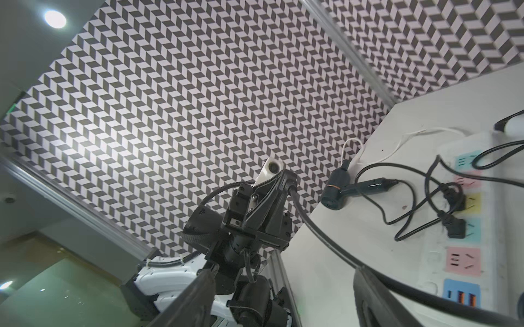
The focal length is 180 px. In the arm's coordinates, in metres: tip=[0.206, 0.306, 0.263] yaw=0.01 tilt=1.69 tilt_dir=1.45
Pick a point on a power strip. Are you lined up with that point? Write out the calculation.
Power strip: at (463, 274)
Going straight down, the gripper lands: below the picture
Gap right in the picture ≈ 0.076 m
Gap up in the picture ≈ 0.103 m
Picture right, in the arm's axes = (cos(yaw), sin(yaw)) = (cos(0.01), sin(0.01)) = (1.000, 0.010)
Picture up, in the arm's axes = (-sin(yaw), cos(yaw)) = (-0.010, 1.000)
Move = gap right × picture right + gap up × picture up = 0.076 × (1.000, 0.010) + 0.103 × (-0.010, 1.000) = (0.075, 0.104) m
New position = tip + move = (0.206, 0.306) + (0.075, 0.104) = (0.281, 0.410) m
Length of the move = √(0.075² + 0.104²) = 0.128 m
Lined up (within 0.02 m)? 0.128 ≥ 0.02, so no
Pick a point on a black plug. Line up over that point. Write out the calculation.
Black plug: at (453, 224)
Going straight down, the gripper lands: below the picture
Gap right in the picture ≈ 0.116 m
Gap up in the picture ≈ 0.146 m
Picture right, in the arm's axes = (cos(yaw), sin(yaw)) = (cos(0.01), sin(0.01)) = (1.000, 0.010)
Picture up, in the arm's axes = (-sin(yaw), cos(yaw)) = (-0.010, 1.000)
Move = gap right × picture right + gap up × picture up = 0.116 × (1.000, 0.010) + 0.146 × (-0.010, 1.000) = (0.115, 0.147) m
New position = tip + move = (0.206, 0.306) + (0.115, 0.147) = (0.321, 0.453) m
Length of the move = √(0.115² + 0.147²) = 0.187 m
Lined up before moving (within 0.02 m)? 0.187 ≥ 0.02, so no
